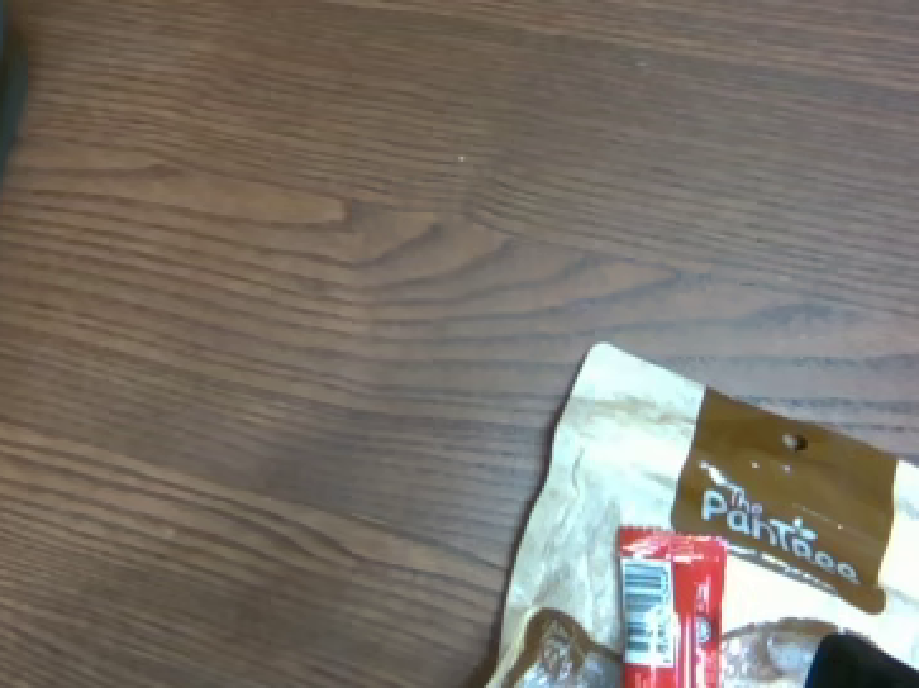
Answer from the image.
**Would the long red stick packet at (669,562) appear on the left or right if this photo were shown mirrored?
A) right
B) left**
B) left

**Suppose the picture is rotated 270 degrees counterclockwise. Is the long red stick packet at (669,562) then in the bottom or top half?
A) top
B) bottom**
B) bottom

**To centre the pale snack bag at (872,552) by extending the frame, which side should I extend, left or right?
A) left
B) right**
B) right

